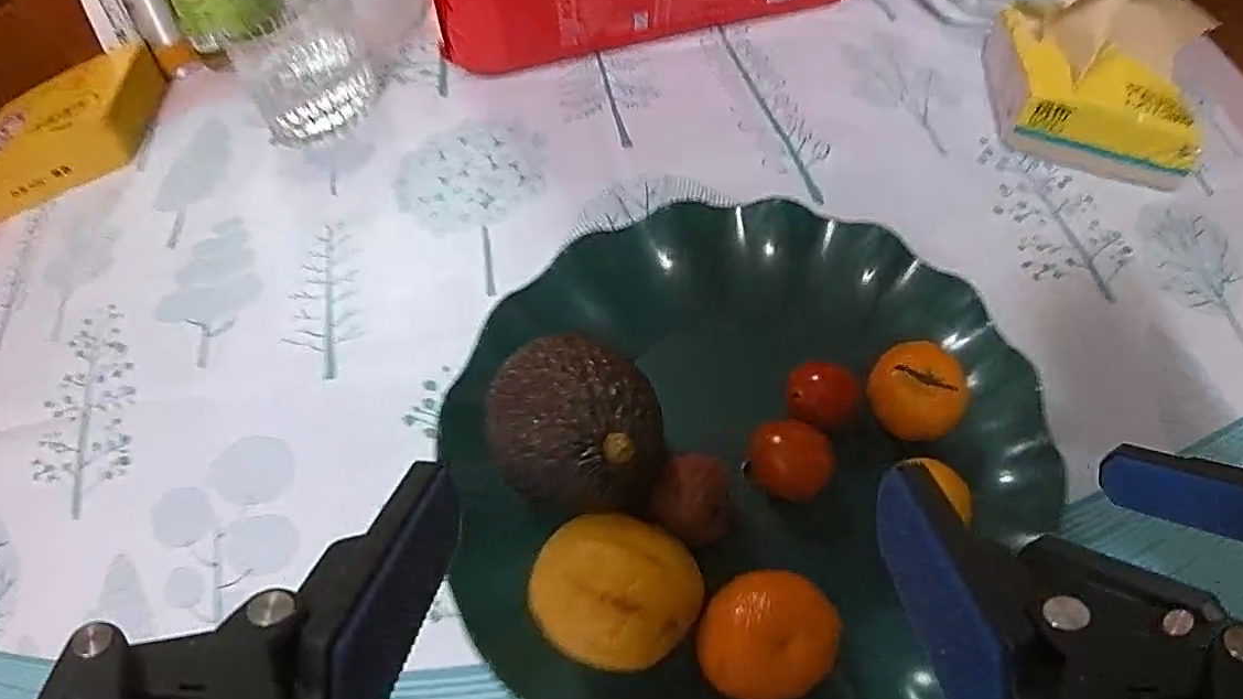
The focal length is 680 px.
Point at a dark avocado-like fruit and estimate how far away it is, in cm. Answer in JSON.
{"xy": [575, 425], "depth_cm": 20.1}
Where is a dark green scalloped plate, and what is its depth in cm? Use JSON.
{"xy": [716, 300], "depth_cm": 29.3}
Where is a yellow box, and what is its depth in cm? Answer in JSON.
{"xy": [110, 120], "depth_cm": 34.2}
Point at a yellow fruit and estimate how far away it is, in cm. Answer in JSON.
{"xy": [618, 589], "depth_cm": 18.2}
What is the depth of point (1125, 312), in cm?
29.9
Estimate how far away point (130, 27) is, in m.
0.39
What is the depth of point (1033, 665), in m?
0.06
